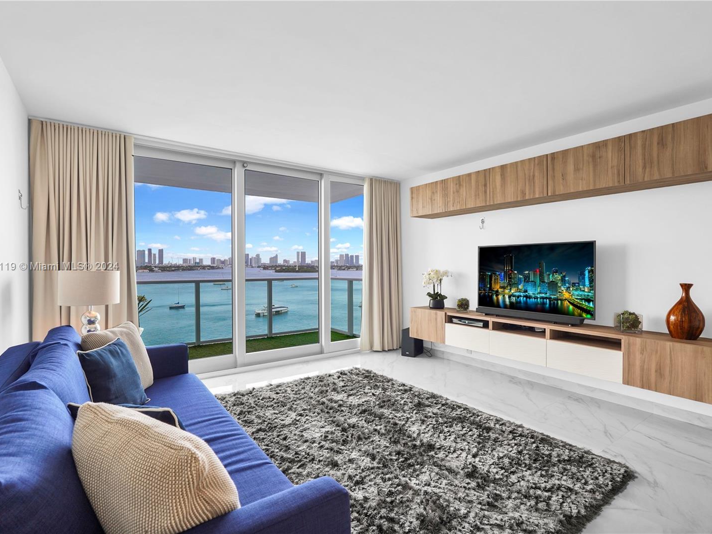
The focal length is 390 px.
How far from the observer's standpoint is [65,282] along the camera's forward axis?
2.82 metres

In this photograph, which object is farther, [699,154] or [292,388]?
[292,388]

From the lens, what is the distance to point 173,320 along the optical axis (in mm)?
5381

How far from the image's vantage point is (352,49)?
2277 mm

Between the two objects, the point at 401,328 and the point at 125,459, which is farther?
the point at 401,328

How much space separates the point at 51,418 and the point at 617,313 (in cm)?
381

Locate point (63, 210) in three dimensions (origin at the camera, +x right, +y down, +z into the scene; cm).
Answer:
(-255, -49, 341)

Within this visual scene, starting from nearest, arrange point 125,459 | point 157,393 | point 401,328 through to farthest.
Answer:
point 125,459 → point 157,393 → point 401,328

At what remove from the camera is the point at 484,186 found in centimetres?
417

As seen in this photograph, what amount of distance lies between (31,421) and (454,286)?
4.56 meters

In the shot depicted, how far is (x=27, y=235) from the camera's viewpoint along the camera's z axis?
320 centimetres

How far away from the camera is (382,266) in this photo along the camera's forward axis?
563 cm

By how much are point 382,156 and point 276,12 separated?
259cm

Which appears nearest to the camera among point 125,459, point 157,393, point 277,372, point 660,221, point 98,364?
point 125,459

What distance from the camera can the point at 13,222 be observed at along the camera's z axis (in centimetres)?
266

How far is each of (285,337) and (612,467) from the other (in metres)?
4.29

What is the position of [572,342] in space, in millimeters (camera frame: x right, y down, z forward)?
(1958, 684, 3480)

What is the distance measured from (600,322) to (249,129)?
3.71 m

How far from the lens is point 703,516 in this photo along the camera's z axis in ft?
6.29

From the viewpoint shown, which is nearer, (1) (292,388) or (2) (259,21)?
(2) (259,21)

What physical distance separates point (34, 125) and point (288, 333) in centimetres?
373

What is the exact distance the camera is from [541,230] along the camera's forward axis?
13.4 ft

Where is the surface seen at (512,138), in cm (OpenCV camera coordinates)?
(155, -128, 384)
